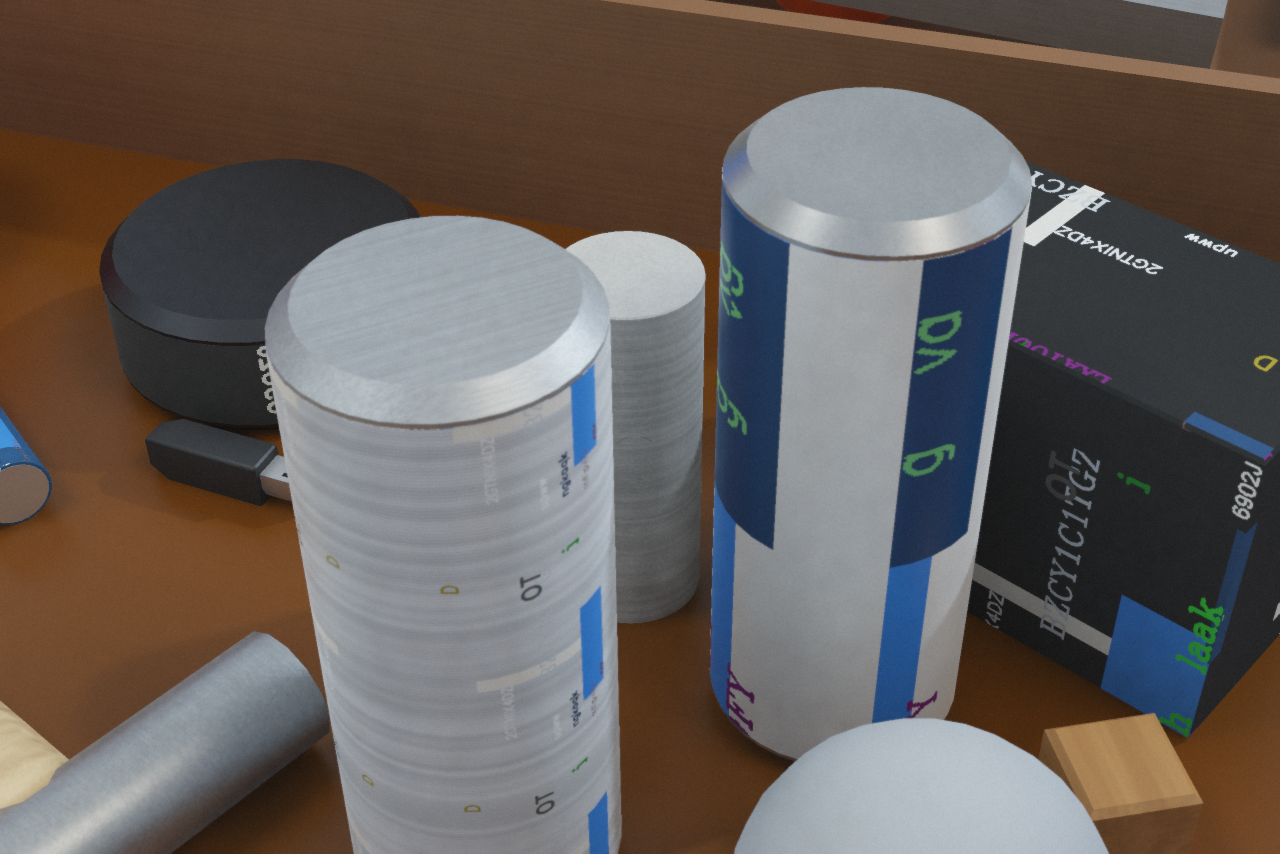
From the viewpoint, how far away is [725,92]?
0.488 metres

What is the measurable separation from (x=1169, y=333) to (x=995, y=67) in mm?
125

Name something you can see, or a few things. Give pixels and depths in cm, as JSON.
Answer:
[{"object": "can", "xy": [226, 277], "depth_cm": 45.1}, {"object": "plug", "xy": [218, 461], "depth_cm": 43.1}]

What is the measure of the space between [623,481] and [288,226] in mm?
144

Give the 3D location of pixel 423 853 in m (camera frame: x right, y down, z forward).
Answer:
(-0.039, 0.076, 0.318)

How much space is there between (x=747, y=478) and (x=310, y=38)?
0.255 meters

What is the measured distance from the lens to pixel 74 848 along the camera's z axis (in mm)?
328

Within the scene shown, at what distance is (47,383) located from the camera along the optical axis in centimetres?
47.5

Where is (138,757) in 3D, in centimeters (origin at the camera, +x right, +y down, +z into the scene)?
(-9.6, 6.3, 34.1)

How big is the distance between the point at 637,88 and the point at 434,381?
0.847 ft

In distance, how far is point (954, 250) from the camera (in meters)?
0.288

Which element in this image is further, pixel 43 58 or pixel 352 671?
pixel 43 58

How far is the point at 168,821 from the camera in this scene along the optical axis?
0.341 meters

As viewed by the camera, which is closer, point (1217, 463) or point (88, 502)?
point (1217, 463)

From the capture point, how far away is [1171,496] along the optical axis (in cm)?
34.7

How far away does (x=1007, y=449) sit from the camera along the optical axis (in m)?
0.371

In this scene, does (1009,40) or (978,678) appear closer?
(978,678)

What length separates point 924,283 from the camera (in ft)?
0.952
